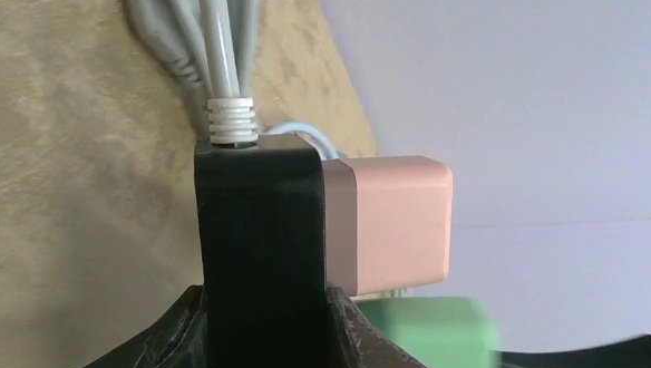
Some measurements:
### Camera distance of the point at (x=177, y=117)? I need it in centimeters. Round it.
23 centimeters.

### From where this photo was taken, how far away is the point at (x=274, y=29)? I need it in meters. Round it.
0.36 meters.

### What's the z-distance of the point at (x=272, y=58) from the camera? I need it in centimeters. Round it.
35 centimeters.

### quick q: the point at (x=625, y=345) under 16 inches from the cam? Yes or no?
Yes.

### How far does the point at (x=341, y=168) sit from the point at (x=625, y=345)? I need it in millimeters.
146 millimeters.

